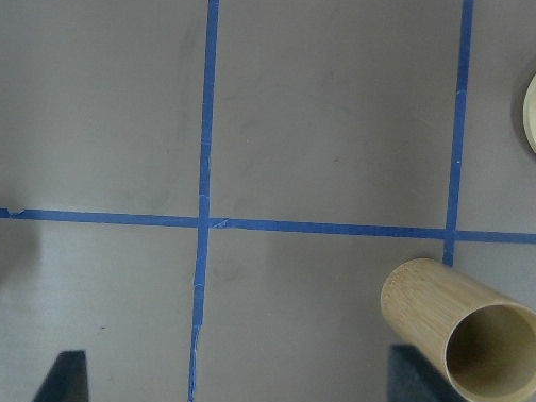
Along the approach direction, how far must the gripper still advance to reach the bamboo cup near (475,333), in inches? 10.6
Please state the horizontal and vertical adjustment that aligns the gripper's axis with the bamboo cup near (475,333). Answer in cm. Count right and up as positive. 23.5, -10.4
